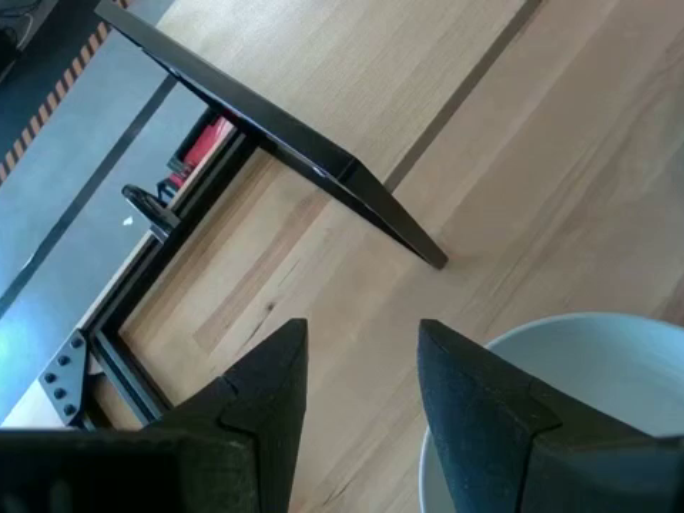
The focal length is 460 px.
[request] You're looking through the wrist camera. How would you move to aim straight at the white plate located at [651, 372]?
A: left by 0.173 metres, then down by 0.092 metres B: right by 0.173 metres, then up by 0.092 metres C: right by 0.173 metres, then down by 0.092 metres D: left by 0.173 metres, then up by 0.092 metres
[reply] C
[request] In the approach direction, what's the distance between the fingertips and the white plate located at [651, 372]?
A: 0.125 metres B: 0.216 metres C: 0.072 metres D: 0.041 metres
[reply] A
